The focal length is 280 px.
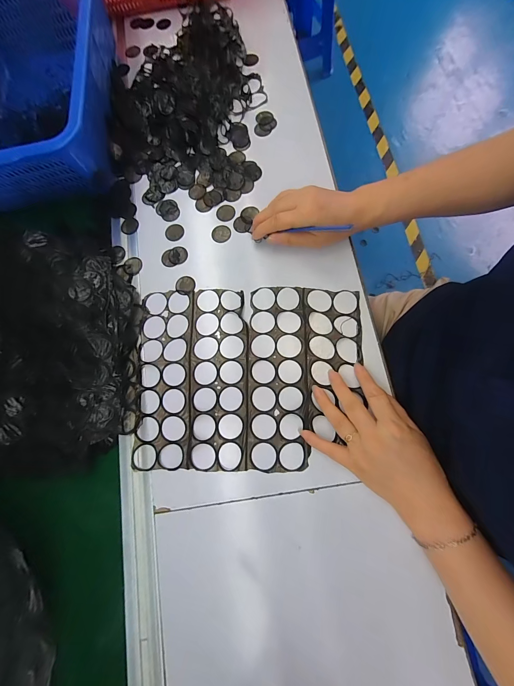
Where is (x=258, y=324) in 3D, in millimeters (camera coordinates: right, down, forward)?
(2, -24, 370)

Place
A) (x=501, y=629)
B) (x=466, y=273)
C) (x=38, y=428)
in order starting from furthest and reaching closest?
1. (x=466, y=273)
2. (x=38, y=428)
3. (x=501, y=629)

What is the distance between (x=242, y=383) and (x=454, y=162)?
34.0cm

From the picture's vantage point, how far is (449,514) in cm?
25.7

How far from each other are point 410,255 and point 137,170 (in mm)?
1031

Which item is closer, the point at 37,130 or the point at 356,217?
the point at 356,217

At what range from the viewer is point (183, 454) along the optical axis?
13.25 inches

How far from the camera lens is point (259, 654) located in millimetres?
310

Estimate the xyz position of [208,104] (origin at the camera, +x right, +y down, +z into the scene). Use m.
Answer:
(-0.075, -0.373, 0.442)

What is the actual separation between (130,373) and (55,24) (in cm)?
61.2

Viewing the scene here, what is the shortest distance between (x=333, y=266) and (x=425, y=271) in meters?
0.926

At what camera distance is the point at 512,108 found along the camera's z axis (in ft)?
3.940

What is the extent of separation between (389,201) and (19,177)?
475 millimetres

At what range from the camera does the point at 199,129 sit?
1.418 ft

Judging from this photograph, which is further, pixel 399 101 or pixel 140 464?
pixel 399 101

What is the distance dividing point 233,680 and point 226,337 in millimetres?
359

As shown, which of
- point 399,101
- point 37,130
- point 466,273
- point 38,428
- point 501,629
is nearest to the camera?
point 501,629

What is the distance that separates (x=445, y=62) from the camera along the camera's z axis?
52.40 inches

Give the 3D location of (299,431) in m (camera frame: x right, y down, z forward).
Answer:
(0.050, 0.104, 0.332)

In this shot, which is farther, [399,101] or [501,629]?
[399,101]

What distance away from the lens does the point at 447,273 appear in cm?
110.9

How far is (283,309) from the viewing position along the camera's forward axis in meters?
0.372

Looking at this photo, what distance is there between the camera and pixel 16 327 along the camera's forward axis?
1.189 feet
